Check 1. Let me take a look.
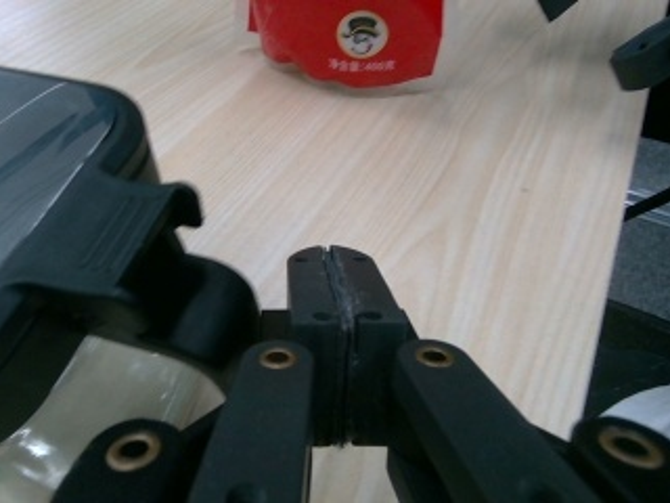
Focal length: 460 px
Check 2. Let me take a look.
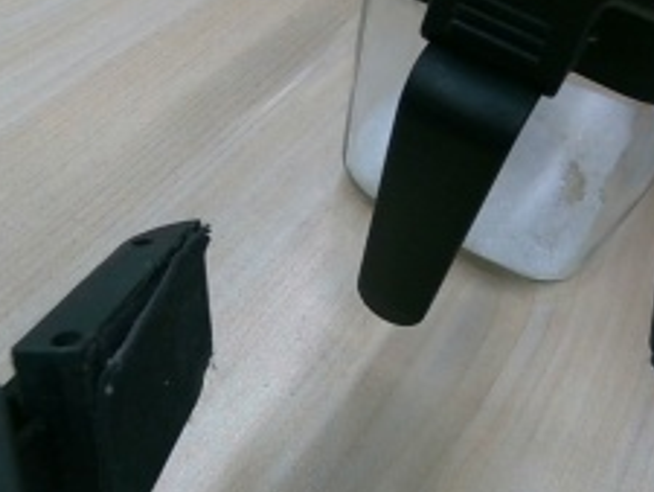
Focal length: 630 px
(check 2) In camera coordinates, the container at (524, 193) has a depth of 13.1 cm.
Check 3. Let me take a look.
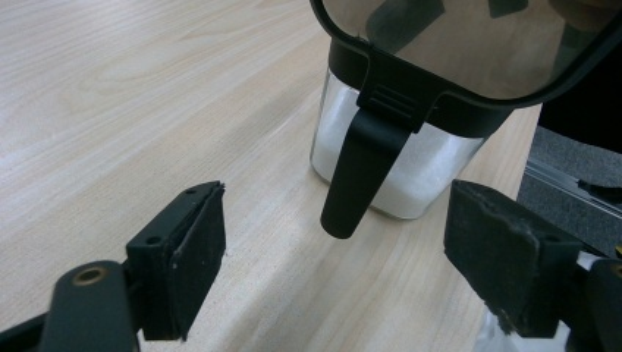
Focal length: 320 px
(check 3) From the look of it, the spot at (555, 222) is 97.9 cm from the camera.
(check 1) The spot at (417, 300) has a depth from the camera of 16.5 cm.
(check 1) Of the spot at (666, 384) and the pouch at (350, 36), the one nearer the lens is the pouch at (350, 36).
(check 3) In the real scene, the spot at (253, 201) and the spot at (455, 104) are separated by 10.5 cm, point to point.
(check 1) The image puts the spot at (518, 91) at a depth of 25.3 cm.
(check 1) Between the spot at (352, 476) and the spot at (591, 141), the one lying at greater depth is the spot at (591, 141).
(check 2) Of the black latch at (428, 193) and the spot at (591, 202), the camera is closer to the black latch at (428, 193).
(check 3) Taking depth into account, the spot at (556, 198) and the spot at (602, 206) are 14.6 cm apart.
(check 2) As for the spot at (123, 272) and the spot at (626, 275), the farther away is the spot at (626, 275).
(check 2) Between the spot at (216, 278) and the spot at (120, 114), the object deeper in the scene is the spot at (120, 114).
